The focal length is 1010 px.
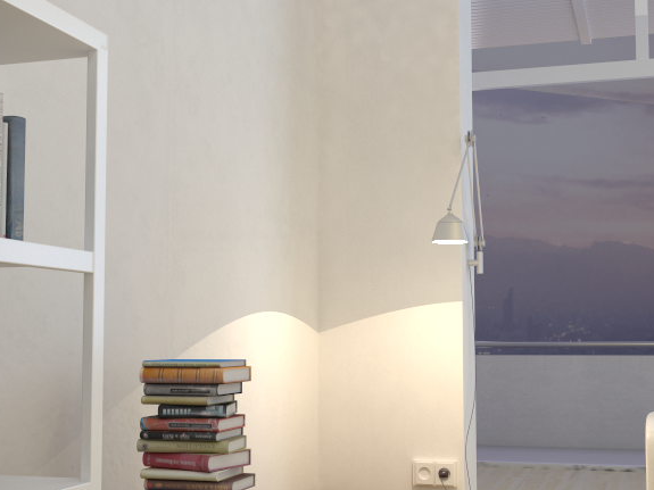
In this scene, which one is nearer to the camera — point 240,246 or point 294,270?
point 240,246

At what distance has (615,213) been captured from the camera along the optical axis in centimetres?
1295

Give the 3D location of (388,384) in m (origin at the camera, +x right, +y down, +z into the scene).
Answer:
(0.29, 0.66, 4.77)

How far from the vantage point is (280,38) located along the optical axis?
452 cm

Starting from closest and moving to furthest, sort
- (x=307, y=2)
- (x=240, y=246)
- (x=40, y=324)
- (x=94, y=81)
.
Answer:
(x=94, y=81), (x=40, y=324), (x=240, y=246), (x=307, y=2)

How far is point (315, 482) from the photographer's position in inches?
189

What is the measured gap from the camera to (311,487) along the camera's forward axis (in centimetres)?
473

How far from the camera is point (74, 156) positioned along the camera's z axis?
2866 millimetres

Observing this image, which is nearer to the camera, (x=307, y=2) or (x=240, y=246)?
(x=240, y=246)

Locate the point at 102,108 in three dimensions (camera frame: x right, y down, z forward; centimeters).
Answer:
(-47, -28, 212)

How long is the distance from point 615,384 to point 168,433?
5964mm

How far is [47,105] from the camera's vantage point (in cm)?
274

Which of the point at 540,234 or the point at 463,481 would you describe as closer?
the point at 463,481

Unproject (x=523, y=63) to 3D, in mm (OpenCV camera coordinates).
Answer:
(2560, -2365, 13106)

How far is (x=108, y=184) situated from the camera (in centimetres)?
304

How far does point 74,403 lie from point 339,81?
2609 mm

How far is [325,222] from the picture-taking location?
16.2 ft

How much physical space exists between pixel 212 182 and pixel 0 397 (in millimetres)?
1445

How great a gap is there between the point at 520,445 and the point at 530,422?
0.21 metres

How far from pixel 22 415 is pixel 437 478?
2.50 metres

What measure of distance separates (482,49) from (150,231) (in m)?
10.2

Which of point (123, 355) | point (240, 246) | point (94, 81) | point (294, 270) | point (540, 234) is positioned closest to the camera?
point (94, 81)

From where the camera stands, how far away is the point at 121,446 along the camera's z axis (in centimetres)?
306
